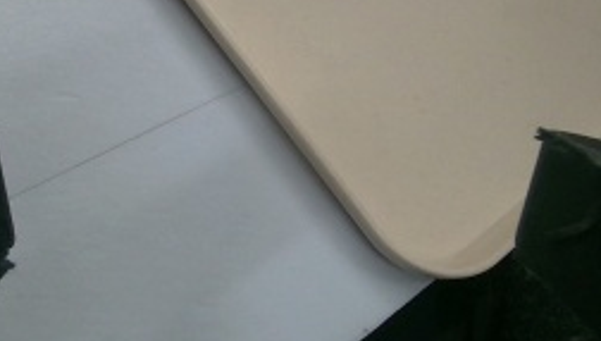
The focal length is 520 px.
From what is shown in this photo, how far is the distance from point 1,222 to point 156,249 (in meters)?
0.096

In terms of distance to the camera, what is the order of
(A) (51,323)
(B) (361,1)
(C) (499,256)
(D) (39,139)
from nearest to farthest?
(A) (51,323), (D) (39,139), (C) (499,256), (B) (361,1)

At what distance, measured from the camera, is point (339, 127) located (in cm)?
22.0

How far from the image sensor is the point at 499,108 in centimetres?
25.5

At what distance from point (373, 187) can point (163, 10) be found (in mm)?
116

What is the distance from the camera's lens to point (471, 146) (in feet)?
0.784

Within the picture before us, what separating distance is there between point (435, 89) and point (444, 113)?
0.012 metres

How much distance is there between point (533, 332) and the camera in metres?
0.210

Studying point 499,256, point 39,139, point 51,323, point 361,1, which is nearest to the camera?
point 51,323

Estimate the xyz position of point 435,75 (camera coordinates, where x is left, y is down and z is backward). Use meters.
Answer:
(-0.061, -0.044, -0.251)

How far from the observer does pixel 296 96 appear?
0.219 metres

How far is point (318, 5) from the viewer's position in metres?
0.247

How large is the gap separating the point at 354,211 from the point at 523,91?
0.120m

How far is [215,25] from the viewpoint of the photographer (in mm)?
216

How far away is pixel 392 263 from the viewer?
0.203 meters

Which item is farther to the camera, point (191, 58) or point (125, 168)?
point (191, 58)

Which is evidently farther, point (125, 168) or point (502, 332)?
point (502, 332)

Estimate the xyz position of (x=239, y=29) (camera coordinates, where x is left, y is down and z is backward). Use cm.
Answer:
(2.7, -6.1, -22.5)

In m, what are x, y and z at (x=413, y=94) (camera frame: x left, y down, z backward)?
(-0.049, -0.034, -0.241)

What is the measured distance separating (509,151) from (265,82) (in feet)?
0.377

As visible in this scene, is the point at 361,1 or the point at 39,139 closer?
the point at 39,139

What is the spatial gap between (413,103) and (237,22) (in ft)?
0.280

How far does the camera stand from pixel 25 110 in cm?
17.8
